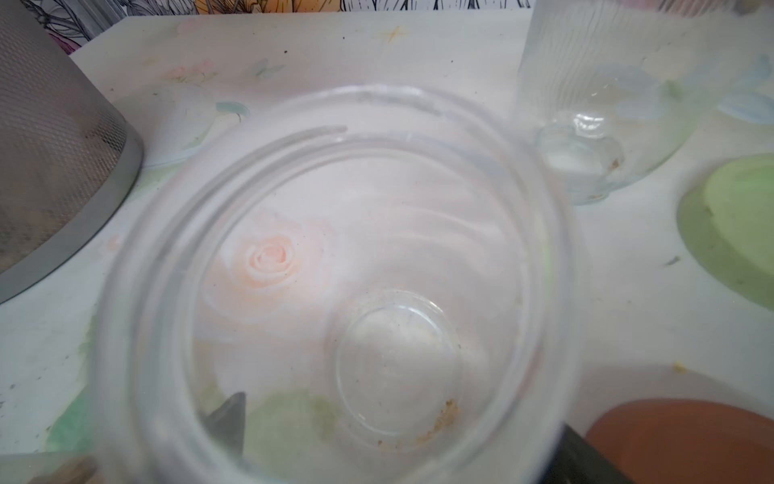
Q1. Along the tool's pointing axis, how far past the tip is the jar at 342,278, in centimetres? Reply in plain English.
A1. Along the gripper's pointing direction, the jar at 342,278 lies ahead of the fingertips by 7.4 cm.

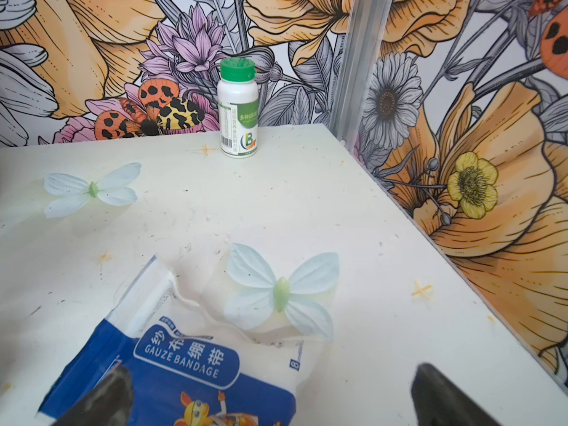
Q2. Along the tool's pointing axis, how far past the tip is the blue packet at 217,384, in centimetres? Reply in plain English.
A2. Along the gripper's pointing direction, the blue packet at 217,384 lies ahead of the fingertips by 3.3 cm.

